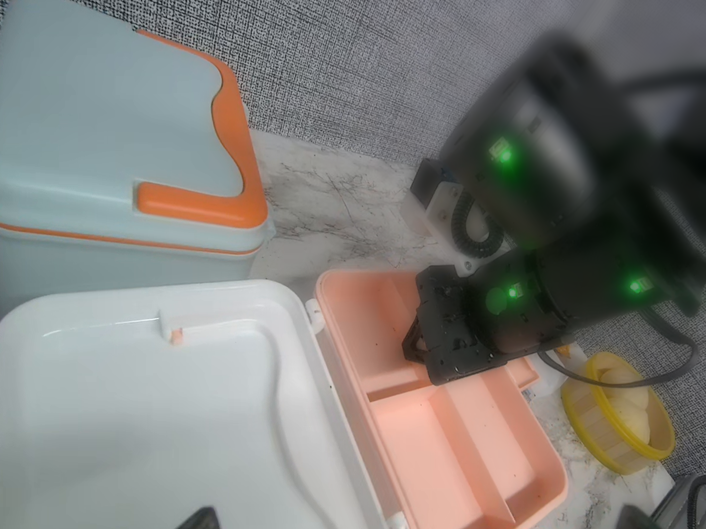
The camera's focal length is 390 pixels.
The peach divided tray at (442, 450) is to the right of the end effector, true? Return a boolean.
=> True
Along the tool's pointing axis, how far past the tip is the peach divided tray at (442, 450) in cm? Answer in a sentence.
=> The forward distance from the fingertips along the tool axis to the peach divided tray at (442, 450) is 16.3 cm.
